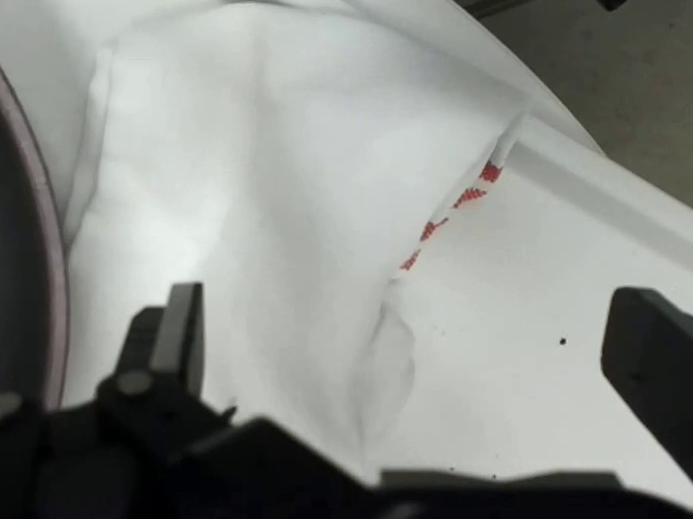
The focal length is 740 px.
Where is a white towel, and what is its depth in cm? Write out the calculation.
Pixel: (291, 140)
Edges: (232, 404), (330, 14)
Size in the image = √((330 - 232)² + (404 - 14)²) = 402 px
Actual size ≈ 16.0 cm
Depth = focal length · actual size / size in the image = 740 · 16.0 / 402 = 29.5 cm
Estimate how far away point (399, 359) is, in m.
0.31
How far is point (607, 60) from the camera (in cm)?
128.1
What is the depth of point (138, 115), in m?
0.29
